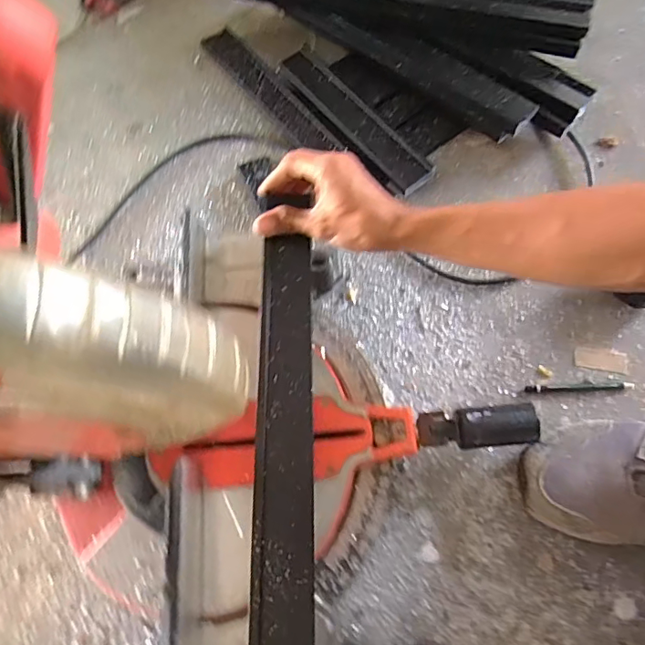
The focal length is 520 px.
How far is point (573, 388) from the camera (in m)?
0.55
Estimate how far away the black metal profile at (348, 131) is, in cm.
67.4
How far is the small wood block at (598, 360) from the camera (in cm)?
56.2
